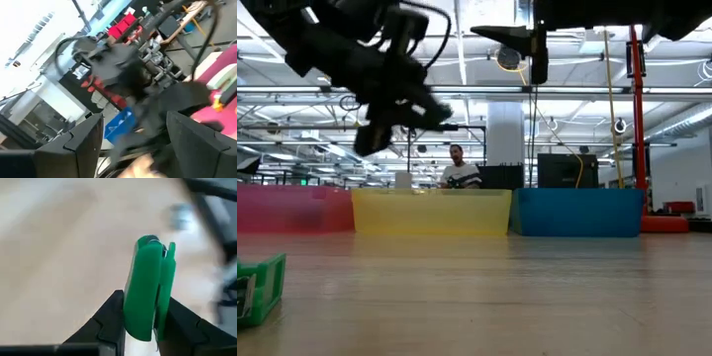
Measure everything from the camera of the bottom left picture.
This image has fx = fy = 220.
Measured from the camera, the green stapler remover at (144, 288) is 3.2 inches away.
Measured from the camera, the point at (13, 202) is 8.4 inches away.
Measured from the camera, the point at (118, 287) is 11.5 inches away.
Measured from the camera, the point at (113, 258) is 11.7 inches away.
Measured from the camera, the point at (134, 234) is 13.5 inches away.
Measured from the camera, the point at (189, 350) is 2.4 inches away.
